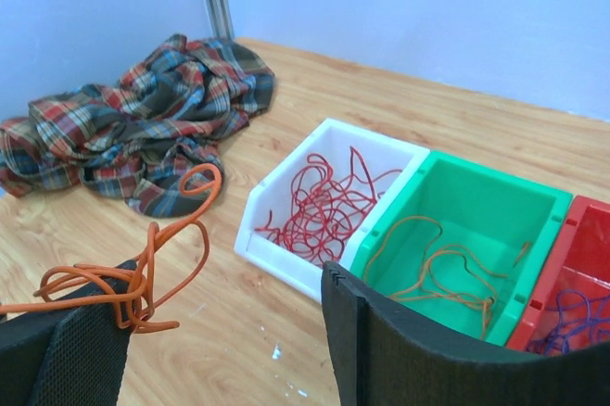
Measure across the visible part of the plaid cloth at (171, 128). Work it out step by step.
Physical span ≈ 38.2 cm
Edge pixels: (44, 188), (273, 81)
Apparent span = √((273 - 44)² + (188 - 81)²) = 253 px
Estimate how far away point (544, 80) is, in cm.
50.3
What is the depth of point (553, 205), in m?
0.34
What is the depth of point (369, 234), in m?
0.34
